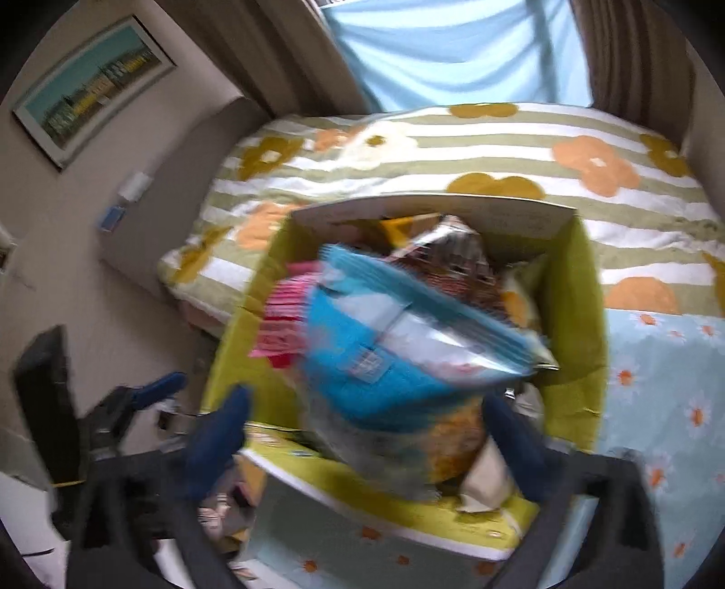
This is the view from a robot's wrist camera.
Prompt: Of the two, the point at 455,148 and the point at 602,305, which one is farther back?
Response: The point at 455,148, I'd say.

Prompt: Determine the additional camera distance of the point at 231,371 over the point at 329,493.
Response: Looks like 3.7 in.

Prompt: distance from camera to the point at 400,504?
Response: The camera is 6.5 in from the point at 400,504.

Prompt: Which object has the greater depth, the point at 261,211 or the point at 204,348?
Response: The point at 204,348 lies farther out.

